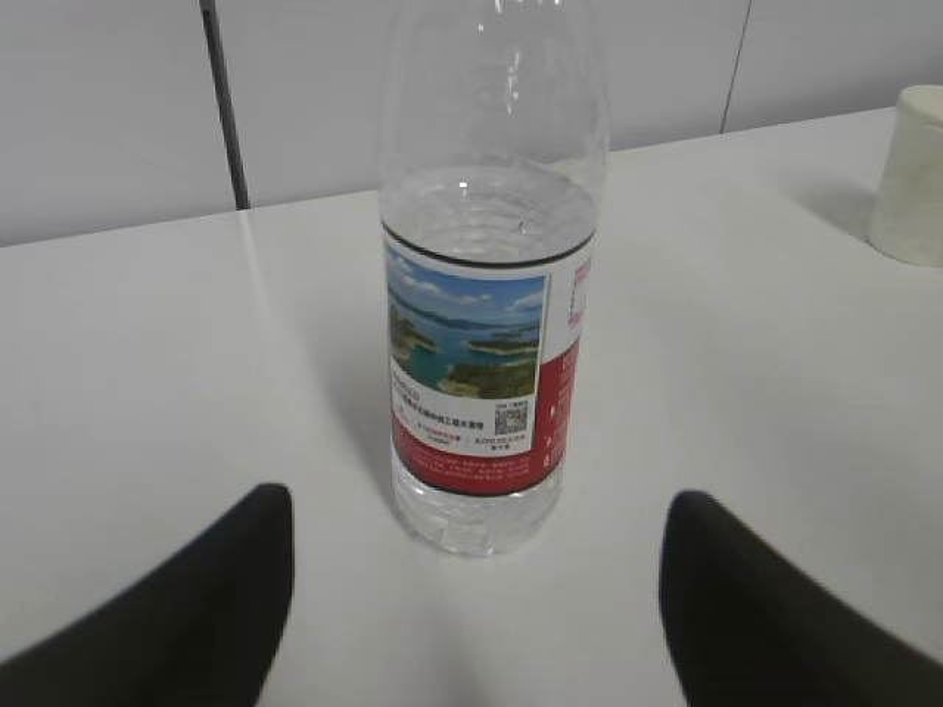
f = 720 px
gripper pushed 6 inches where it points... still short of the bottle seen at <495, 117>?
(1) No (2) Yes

1

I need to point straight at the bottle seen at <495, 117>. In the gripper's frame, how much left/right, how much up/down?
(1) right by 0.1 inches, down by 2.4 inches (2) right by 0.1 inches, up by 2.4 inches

2

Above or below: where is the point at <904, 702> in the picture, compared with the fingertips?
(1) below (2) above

1

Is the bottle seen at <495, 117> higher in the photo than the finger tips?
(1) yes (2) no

1

